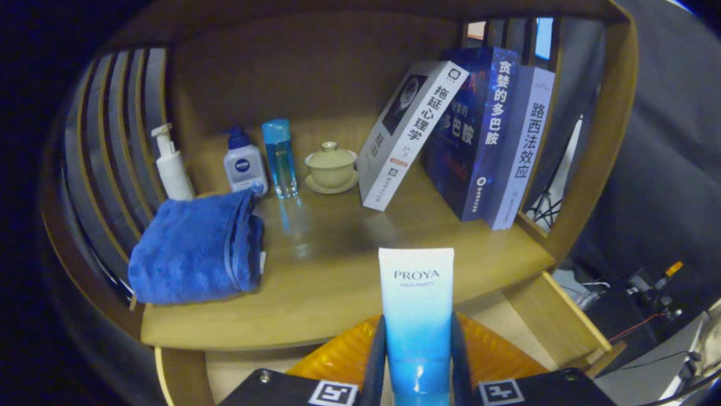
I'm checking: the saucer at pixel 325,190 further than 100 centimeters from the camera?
nope
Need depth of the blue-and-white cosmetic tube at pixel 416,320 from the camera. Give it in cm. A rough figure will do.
12 centimeters
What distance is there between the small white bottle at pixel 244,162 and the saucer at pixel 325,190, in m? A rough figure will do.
0.14 meters
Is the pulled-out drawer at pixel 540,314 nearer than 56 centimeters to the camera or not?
yep
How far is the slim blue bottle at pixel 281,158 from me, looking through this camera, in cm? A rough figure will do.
37 centimeters
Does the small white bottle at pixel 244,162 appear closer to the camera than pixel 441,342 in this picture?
nope
